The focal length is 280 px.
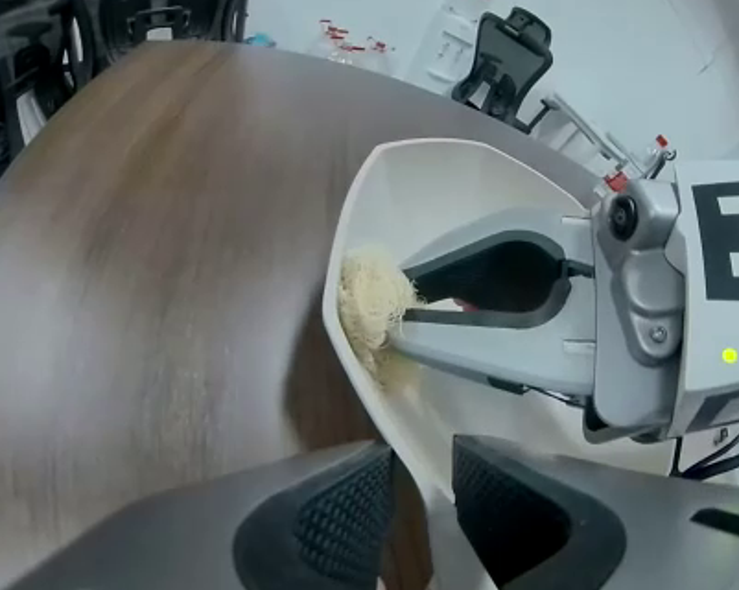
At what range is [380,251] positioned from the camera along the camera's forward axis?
135 millimetres

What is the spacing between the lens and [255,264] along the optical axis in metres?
0.209

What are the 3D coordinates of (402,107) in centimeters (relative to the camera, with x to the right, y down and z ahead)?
(4.5, -31.1, 41.6)

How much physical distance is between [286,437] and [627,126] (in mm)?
3992

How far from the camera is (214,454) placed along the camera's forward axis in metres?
0.142

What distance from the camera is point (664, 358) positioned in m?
0.062

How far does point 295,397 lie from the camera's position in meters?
0.170

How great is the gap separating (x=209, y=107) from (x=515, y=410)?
1.460 ft

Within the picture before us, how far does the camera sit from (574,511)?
0.040m

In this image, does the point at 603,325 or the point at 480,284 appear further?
the point at 480,284

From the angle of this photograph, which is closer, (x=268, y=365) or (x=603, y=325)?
(x=603, y=325)

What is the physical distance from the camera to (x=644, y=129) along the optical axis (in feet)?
6.700

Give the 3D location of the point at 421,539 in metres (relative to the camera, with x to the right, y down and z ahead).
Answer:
(0.027, 0.158, 0.142)

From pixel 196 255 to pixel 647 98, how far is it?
3.980 m

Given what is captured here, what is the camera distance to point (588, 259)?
0.336ft

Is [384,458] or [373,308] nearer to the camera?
[384,458]

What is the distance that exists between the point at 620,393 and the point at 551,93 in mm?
3066
